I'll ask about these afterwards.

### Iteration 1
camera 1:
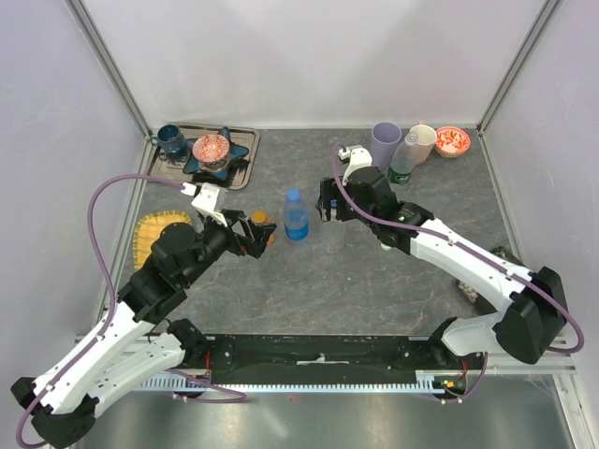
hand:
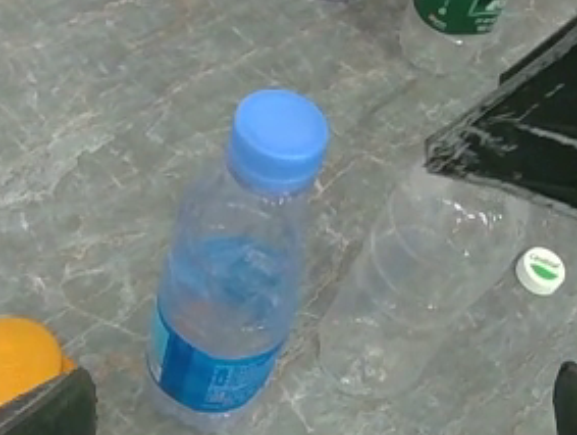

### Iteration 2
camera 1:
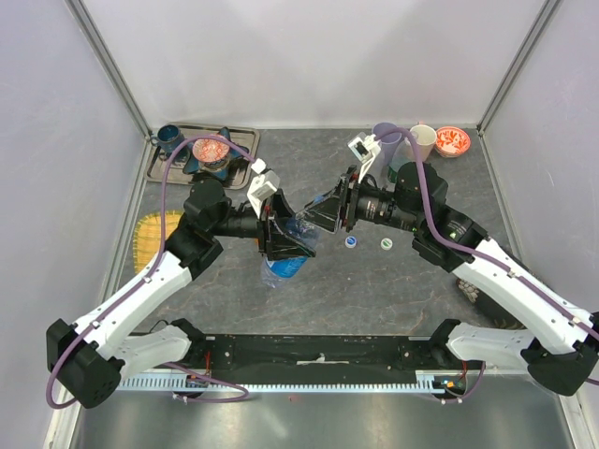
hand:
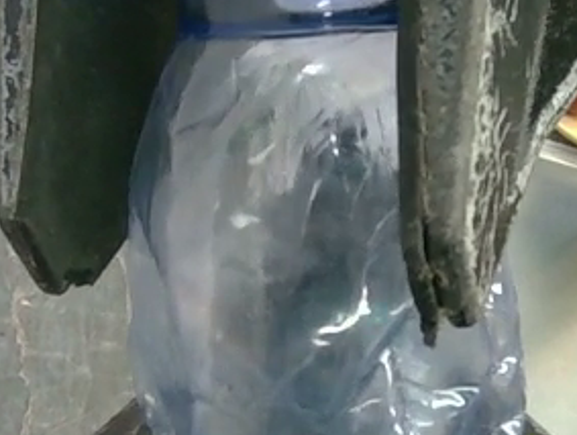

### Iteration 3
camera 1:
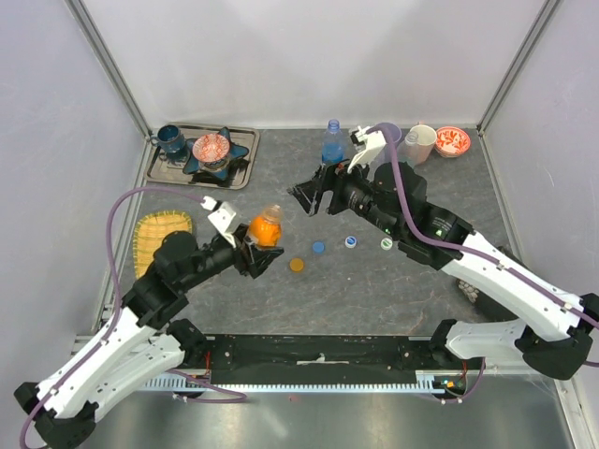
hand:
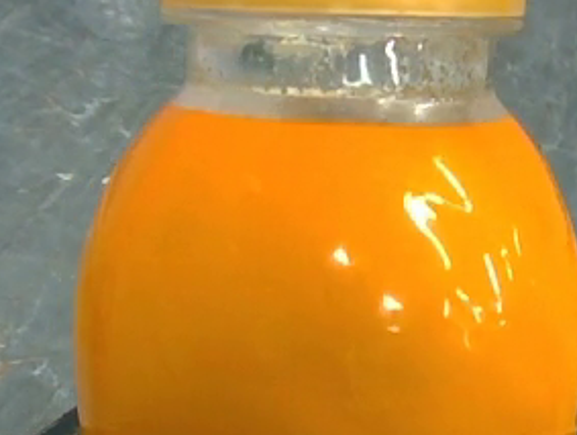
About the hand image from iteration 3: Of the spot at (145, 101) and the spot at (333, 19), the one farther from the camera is the spot at (145, 101).
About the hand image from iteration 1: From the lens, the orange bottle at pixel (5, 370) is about 0.304 m away.
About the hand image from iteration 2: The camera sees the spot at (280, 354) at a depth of 0.086 m.
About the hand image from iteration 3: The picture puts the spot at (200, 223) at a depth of 0.080 m.
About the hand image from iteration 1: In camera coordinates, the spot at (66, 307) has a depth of 0.454 m.
